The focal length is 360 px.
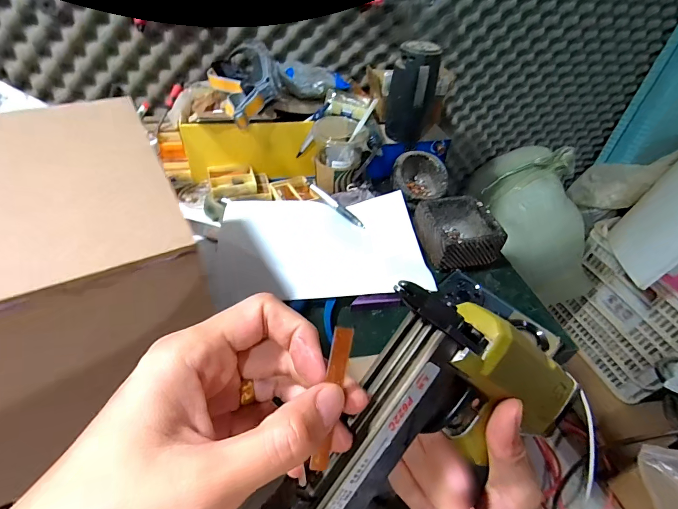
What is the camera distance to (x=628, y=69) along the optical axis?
875mm

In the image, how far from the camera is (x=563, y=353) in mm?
453

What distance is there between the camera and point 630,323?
104.2 cm

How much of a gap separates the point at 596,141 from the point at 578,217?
11.60 inches

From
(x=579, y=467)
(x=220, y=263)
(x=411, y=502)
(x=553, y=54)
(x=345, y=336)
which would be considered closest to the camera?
(x=345, y=336)

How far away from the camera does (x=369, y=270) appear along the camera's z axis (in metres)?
0.517

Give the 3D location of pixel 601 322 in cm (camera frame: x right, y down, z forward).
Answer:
(82.5, 21.4, 112.4)

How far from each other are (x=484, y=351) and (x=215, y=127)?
0.560 meters

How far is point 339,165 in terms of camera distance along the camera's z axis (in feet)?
1.947

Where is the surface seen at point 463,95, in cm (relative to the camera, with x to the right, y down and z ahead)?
(29.2, -37.2, 84.0)

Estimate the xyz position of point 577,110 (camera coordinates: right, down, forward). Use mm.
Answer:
(632, -381, 947)

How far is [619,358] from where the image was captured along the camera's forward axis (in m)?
1.085

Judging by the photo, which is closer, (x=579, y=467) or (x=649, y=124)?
(x=649, y=124)

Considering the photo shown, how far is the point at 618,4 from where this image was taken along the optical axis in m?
0.756

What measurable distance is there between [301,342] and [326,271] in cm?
35.9

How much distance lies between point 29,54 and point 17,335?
64.4cm

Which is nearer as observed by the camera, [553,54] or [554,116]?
[553,54]

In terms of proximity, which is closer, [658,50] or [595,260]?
[658,50]

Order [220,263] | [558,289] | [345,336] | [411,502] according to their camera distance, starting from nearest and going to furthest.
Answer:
[345,336] < [411,502] < [220,263] < [558,289]

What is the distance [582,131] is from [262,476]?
1193 millimetres

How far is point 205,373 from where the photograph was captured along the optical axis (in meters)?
0.136

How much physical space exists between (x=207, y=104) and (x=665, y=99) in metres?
1.048

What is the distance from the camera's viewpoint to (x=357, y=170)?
0.609 m
